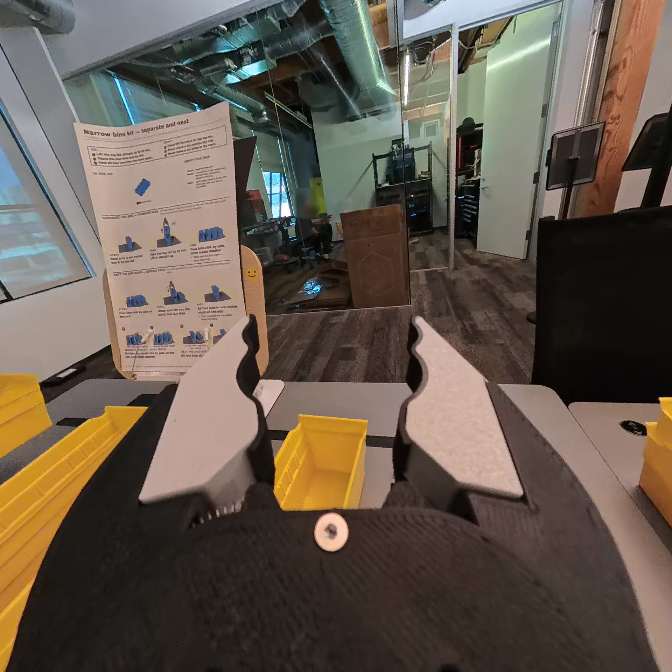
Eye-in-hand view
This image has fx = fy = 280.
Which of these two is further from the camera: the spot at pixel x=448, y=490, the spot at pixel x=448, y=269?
spot at pixel x=448, y=269

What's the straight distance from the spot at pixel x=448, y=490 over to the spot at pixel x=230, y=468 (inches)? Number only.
2.0

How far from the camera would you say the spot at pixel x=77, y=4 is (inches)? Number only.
86.4

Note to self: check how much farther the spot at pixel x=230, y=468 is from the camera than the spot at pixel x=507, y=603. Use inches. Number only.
0.9

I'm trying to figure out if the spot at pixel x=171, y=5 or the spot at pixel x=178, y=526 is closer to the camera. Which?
spot at pixel x=178, y=526

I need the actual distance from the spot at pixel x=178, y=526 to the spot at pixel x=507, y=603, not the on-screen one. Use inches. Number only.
2.3

